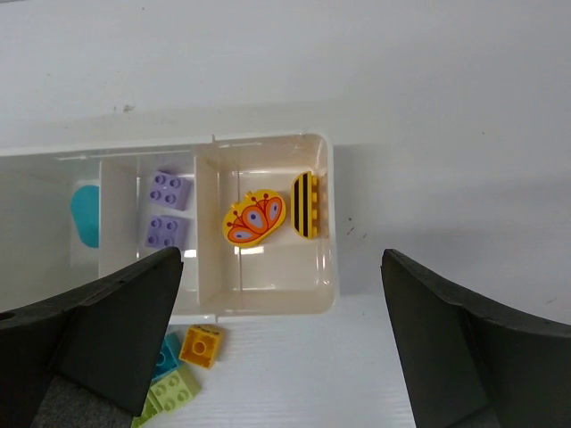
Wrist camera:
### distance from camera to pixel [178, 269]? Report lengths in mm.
approx. 150 mm

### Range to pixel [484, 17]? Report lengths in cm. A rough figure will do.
approx. 36 cm

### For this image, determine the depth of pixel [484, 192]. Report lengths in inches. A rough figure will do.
approx. 13 in

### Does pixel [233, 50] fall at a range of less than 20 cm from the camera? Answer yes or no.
no

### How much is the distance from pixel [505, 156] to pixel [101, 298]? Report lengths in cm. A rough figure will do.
approx. 37 cm

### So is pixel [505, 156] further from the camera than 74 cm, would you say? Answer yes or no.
no

